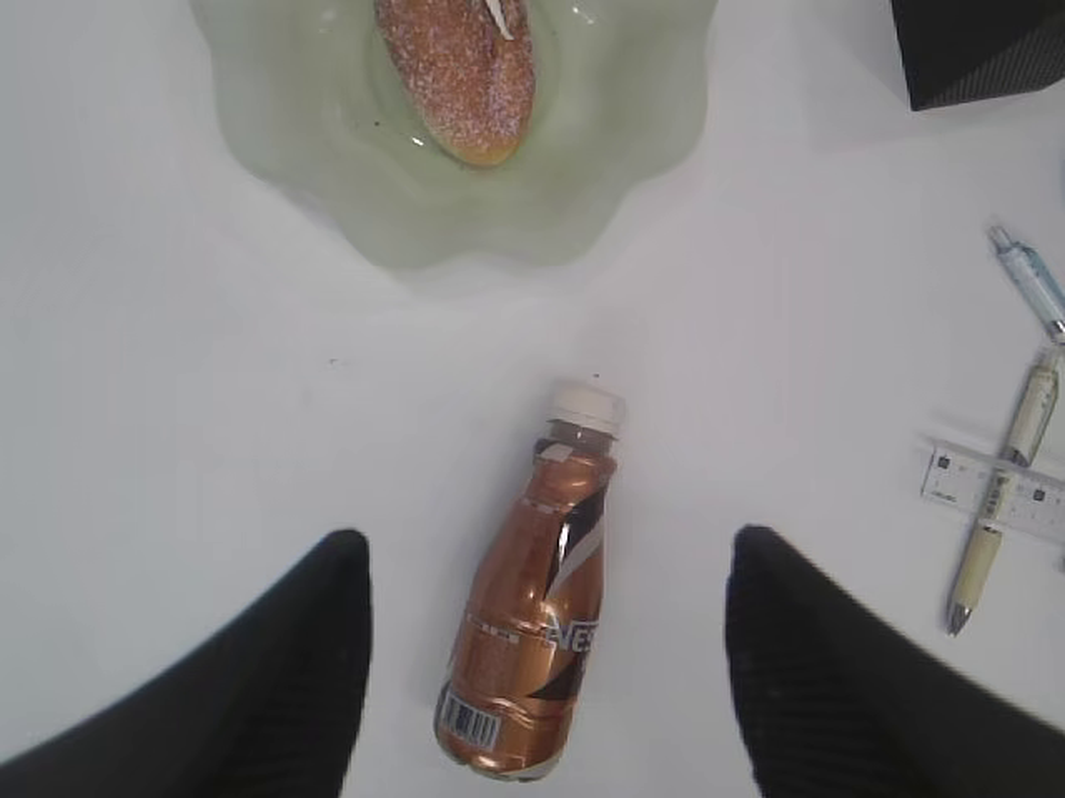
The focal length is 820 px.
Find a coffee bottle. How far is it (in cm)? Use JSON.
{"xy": [536, 624], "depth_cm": 33.4}
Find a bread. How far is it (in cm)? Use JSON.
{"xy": [458, 68], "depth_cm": 33.7}
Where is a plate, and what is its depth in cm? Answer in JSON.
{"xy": [318, 150], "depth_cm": 36.5}
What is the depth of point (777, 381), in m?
0.400
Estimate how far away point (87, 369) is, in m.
0.380
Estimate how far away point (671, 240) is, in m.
0.398
